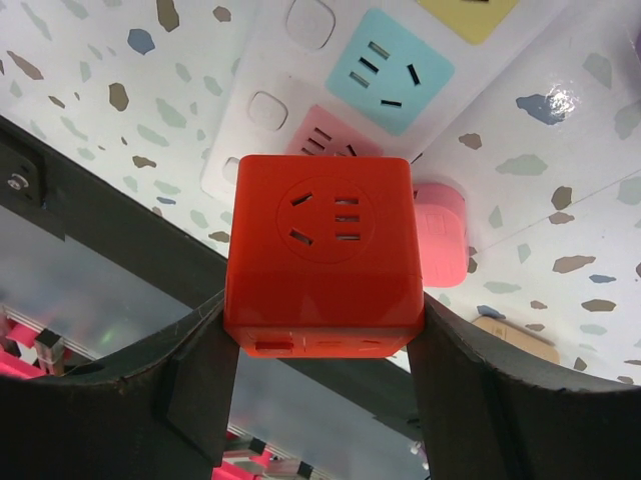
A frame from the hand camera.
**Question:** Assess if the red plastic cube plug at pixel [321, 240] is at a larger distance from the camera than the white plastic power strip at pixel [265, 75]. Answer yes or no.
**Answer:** No.

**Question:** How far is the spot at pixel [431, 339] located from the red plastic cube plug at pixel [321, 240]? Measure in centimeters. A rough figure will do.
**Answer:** Approximately 4 centimeters.

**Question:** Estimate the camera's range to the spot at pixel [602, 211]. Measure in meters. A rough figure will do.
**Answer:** 0.18 meters from the camera.

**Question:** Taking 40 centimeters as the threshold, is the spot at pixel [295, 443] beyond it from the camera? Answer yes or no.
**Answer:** Yes.

